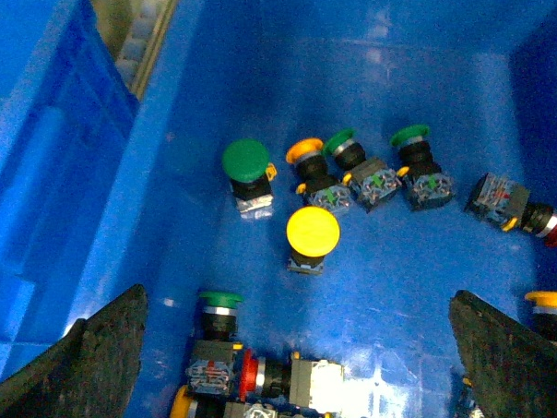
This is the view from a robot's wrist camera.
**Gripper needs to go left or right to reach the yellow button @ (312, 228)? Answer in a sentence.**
The yellow button @ (312, 228) lies to the gripper's right.

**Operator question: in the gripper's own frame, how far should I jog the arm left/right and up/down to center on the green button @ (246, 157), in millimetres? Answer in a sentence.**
To line the gripper up with the green button @ (246, 157) in its own frame, it should move 21 mm to the left and 37 mm down.

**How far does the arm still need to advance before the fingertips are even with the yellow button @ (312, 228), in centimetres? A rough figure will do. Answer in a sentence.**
Only counting the approach direction, the yellow button @ (312, 228) is forward of the fingertip plane by 15 cm.

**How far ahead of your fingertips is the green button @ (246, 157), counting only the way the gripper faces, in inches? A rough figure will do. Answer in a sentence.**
The forward offset of the green button @ (246, 157) from the gripper's fingertips along the tool axis is 8 in.

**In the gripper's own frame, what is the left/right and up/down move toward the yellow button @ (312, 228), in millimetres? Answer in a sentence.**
To line the gripper up with the yellow button @ (312, 228) in its own frame, it should move 27 mm to the right and 70 mm down.

